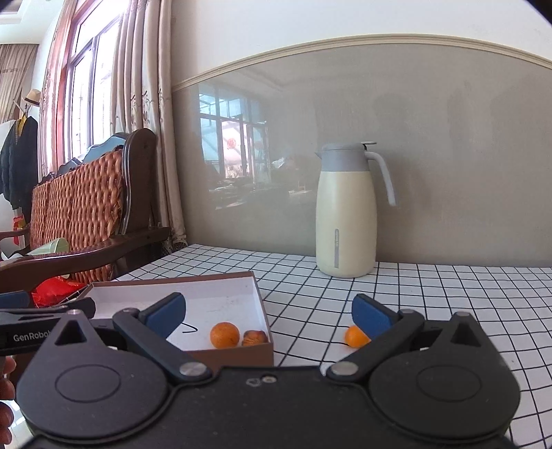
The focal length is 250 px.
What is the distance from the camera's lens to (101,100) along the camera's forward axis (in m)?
1.190

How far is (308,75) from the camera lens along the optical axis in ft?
1.861

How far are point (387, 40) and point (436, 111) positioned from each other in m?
0.216

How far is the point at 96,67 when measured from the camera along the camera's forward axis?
1.147 meters

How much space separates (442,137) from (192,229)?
0.796 metres

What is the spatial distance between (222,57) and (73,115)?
1718 millimetres

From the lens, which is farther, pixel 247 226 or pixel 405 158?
pixel 247 226

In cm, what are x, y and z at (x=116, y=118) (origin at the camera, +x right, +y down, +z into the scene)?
(-60.5, -45.7, 81.0)

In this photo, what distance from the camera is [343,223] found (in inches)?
19.01

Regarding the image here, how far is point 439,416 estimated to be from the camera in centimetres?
3.5

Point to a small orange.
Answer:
(354, 336)

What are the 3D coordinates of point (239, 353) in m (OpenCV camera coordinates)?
(-0.034, 0.130, 0.261)

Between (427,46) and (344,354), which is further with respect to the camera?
(427,46)

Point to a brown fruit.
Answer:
[255, 338]

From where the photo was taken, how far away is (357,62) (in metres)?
0.502

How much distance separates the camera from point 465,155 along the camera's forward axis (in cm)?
44.5

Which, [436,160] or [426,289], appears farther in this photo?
[436,160]

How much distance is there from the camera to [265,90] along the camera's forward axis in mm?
628

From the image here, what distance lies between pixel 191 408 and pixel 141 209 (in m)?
0.817
